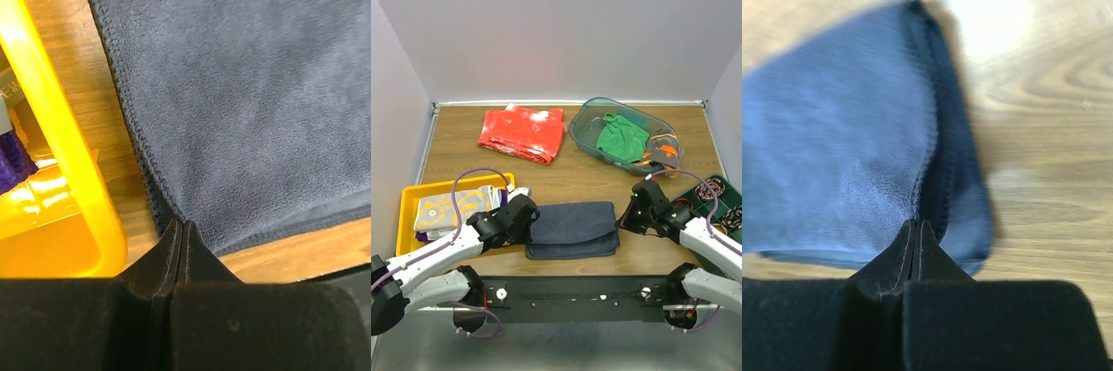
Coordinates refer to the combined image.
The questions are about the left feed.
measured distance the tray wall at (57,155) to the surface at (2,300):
0.093 m.
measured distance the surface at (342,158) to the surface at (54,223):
0.190 m.
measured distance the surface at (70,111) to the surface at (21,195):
0.088 m.
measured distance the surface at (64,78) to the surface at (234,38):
0.094 m.
